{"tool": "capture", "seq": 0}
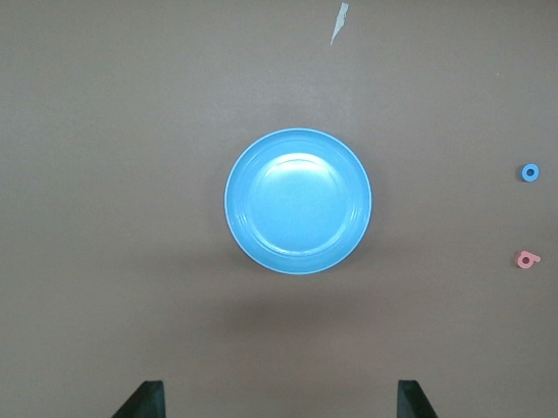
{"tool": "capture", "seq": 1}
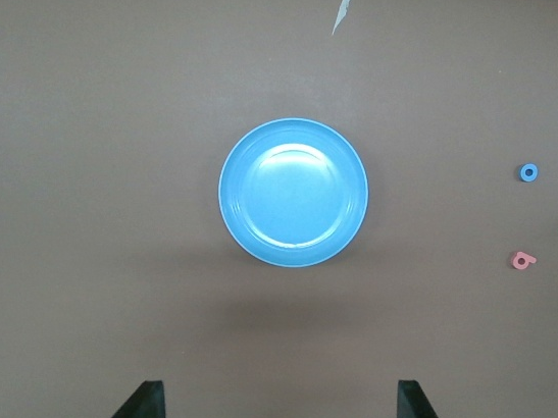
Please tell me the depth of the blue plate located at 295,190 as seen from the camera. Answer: About 21.4 in.
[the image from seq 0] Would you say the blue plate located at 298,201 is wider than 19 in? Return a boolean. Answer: False
